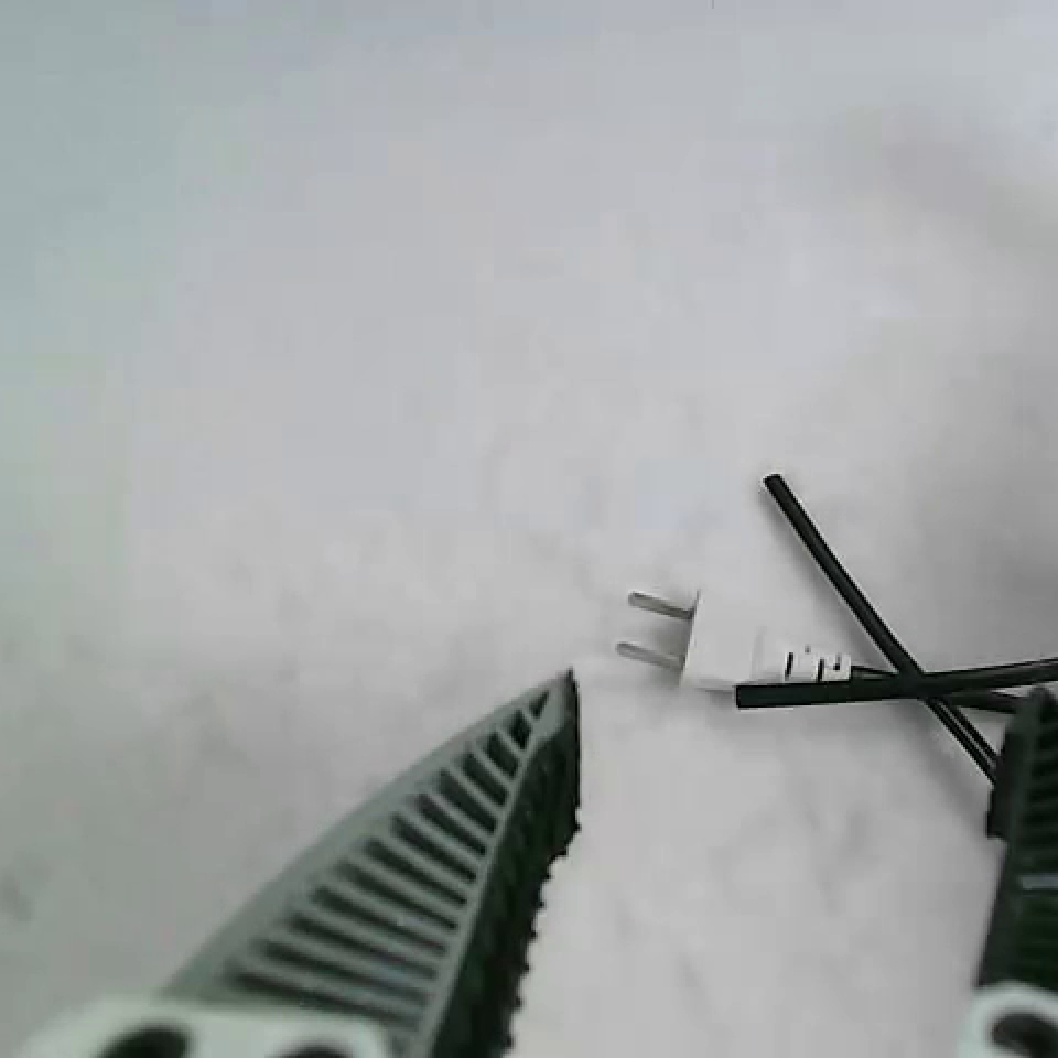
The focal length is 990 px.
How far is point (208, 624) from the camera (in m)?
0.245
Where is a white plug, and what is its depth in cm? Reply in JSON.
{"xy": [730, 651], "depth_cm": 22.8}
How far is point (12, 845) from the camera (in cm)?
22.3
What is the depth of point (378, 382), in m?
0.274
